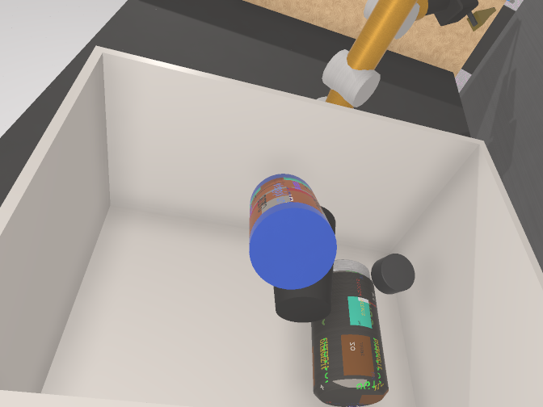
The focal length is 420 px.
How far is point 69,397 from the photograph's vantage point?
20.7cm

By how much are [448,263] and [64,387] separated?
15.99 inches

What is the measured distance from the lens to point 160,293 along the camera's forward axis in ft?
1.587

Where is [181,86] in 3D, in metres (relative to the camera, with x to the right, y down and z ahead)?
(-0.085, -0.112, 0.405)

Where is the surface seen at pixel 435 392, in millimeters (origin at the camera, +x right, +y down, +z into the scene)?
(173, 200, 442)

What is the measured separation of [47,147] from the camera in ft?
0.983

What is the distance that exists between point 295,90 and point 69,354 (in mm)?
591

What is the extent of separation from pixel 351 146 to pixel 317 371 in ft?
0.770

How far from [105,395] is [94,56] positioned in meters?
0.311

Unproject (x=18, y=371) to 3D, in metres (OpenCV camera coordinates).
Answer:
(-0.189, 0.125, 0.324)

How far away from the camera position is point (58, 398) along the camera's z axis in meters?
0.206

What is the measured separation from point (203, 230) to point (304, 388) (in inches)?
8.94

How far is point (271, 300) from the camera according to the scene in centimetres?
51.2

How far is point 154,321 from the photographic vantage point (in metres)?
0.462

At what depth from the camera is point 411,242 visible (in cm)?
54.8

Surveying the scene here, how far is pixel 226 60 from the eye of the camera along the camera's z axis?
82.0 cm

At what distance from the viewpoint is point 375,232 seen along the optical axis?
1.864 feet

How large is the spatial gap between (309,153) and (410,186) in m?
0.132
